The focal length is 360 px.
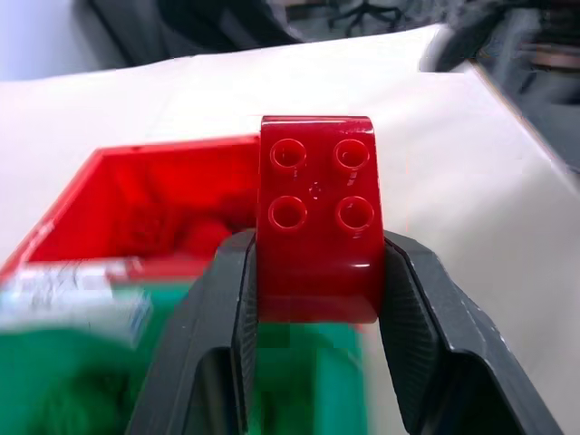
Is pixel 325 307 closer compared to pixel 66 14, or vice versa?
pixel 325 307

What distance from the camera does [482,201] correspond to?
284 millimetres

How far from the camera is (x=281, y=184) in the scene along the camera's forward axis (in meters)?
0.090

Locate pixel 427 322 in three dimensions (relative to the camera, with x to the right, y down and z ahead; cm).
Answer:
(2.4, 1.8, 6.1)

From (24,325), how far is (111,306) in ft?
0.124

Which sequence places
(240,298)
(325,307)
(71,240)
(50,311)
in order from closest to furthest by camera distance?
(240,298)
(325,307)
(50,311)
(71,240)

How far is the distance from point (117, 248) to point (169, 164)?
72 millimetres

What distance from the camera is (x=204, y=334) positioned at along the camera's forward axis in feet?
0.194

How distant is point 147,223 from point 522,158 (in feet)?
1.064

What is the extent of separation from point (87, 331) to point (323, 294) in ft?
0.456

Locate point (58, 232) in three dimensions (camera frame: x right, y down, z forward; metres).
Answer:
(-0.136, 0.008, 0.208)

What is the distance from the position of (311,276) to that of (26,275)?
0.164 metres

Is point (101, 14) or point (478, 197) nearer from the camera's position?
point (478, 197)

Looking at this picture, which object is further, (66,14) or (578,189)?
(66,14)

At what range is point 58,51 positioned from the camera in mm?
813

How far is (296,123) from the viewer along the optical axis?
3.75 inches

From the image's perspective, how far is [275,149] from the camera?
9.2 cm

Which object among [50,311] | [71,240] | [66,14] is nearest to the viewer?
[50,311]

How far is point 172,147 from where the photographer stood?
0.832ft

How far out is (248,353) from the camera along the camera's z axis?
66 mm

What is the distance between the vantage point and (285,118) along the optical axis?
0.320ft

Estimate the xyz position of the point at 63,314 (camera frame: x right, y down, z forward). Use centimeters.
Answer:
(-10.4, 4.4, 16.3)

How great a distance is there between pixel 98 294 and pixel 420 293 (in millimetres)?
153
